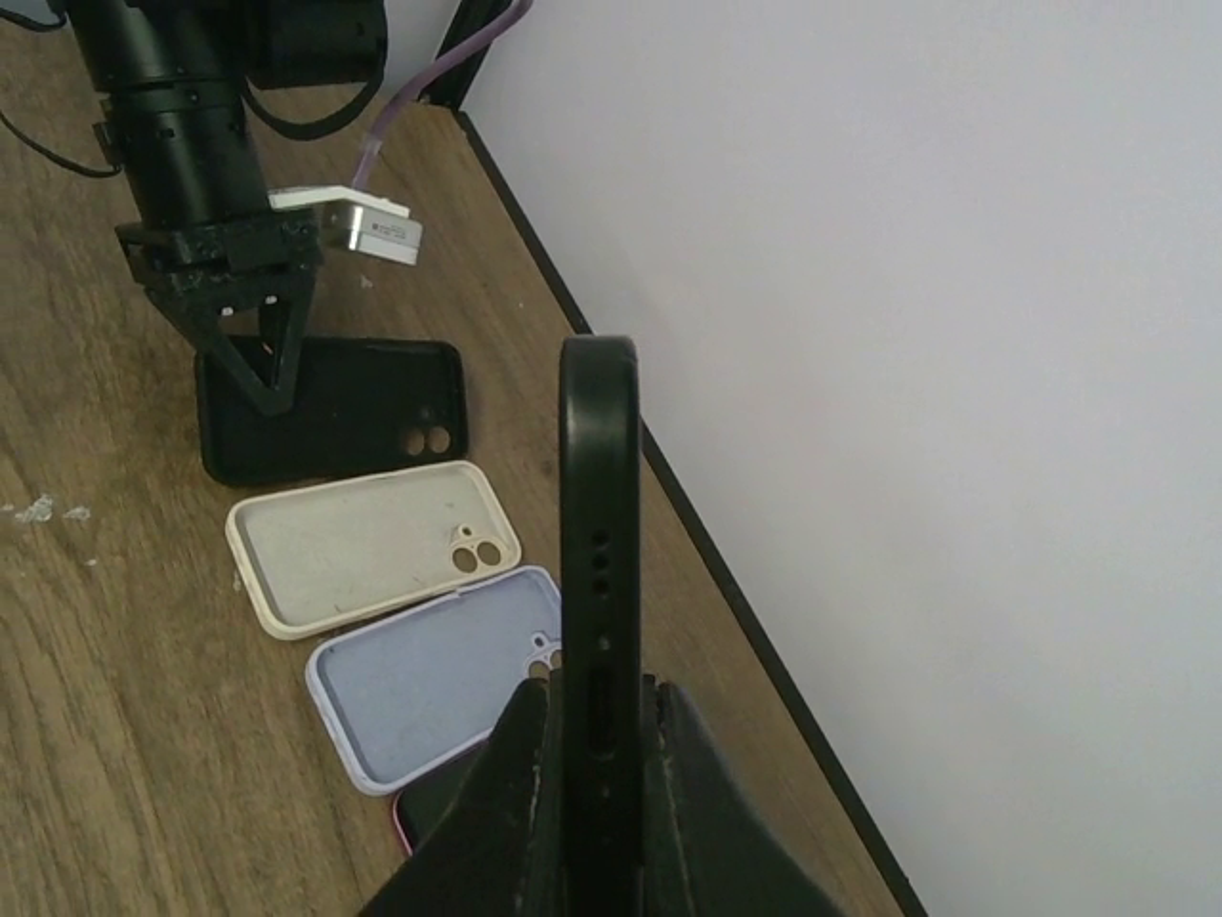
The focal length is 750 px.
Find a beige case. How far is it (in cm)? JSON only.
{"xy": [329, 554], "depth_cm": 38.4}
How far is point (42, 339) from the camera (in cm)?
36.6
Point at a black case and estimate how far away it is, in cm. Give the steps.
Position in the image: (375, 405)
Edge pixels: (199, 420), (465, 394)
Size in pixels = sqrt((465 - 199)^2 + (420 - 394)^2) = 267 px
Real size: about 16.0 cm
Distance = focal length * real size / size in pixels = 750 * 16.0 / 267 = 44.9 cm
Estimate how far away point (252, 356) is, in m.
0.38
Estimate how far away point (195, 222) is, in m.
0.33
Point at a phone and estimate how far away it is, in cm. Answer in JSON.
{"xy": [422, 803], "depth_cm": 34.2}
